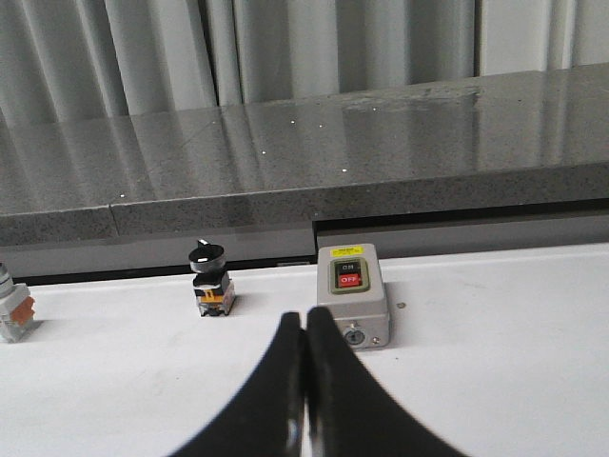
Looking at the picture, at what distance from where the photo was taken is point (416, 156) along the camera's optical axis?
56.3 cm

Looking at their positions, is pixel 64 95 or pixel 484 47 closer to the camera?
pixel 484 47

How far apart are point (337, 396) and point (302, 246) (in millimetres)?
471

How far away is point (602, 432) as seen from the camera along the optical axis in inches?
11.68

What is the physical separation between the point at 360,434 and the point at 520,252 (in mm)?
503

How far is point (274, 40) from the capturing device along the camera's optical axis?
1105mm

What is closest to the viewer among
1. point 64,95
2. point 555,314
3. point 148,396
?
point 148,396

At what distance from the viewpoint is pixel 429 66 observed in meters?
1.099

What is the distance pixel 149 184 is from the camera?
586 mm

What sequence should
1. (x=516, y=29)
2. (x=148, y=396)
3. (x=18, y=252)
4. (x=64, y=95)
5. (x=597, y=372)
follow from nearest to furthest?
(x=597, y=372) → (x=148, y=396) → (x=18, y=252) → (x=516, y=29) → (x=64, y=95)

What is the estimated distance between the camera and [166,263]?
564mm

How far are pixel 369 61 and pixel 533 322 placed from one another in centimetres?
87.0

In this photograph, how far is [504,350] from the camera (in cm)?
37.6

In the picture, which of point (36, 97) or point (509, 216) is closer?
point (509, 216)

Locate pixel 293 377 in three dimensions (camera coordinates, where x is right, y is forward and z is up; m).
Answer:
(-0.001, 0.082, -0.028)

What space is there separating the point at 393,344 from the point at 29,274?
45.1 centimetres

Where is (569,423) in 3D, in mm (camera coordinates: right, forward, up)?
(174, 307, -134)

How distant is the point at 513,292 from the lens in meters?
0.446

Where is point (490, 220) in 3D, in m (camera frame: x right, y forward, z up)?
(0.206, 0.514, -0.003)

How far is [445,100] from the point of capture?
85.9cm

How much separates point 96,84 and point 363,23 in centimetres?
65.9

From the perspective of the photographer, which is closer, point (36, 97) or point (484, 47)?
point (484, 47)

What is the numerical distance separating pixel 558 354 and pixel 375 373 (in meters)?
0.141
